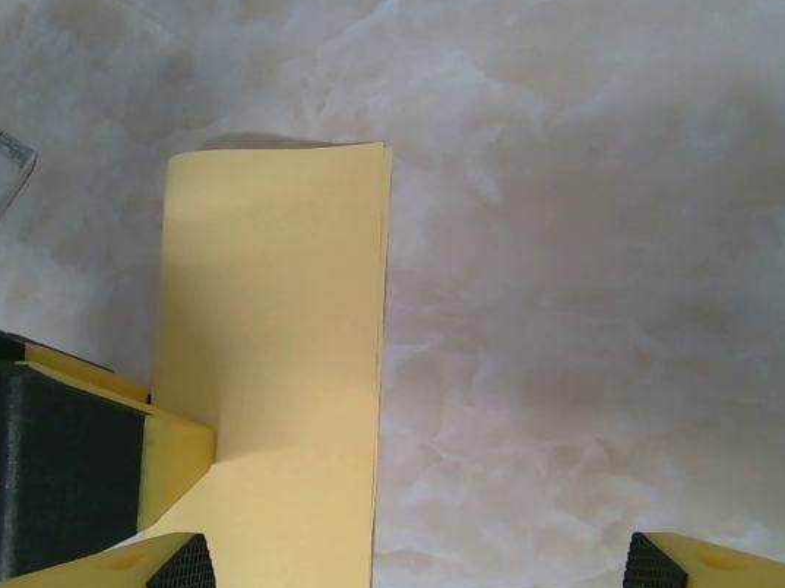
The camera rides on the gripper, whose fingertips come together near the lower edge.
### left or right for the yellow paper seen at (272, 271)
left

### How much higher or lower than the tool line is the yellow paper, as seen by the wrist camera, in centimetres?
up 0.3 cm

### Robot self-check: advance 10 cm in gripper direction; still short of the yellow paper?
yep

